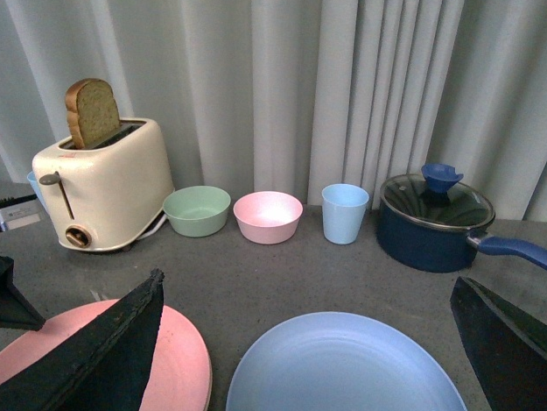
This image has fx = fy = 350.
> distance from camera to the surface at <295, 81>, in cm? Answer in JSON.
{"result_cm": 58.3}
> Straight-line distance, the surface at <250, 127> to the surface at <197, 18>, in cm? Answer in JSON.
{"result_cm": 20.0}
> depth of the surface at <197, 18>
In cm, please. Answer in JSON.
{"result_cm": 54.1}
> What depth does the camera see the surface at <250, 127> at, in cm? Answer in JSON.
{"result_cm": 65.9}
> Tell me the distance between the camera and the surface at <164, 258>. In cm, please. Answer in JSON.
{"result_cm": 54.7}
> From where this photo was taken, how far away is the surface at <527, 379>, in cm? Answer in JSON.
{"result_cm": 7.4}
> Is it more than 100 cm from the camera to the surface at <49, 104>? Answer in JSON.
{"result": false}
> I need to know: is the surface at <215, 136> over 200 cm from the camera? Answer in JSON.
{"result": false}
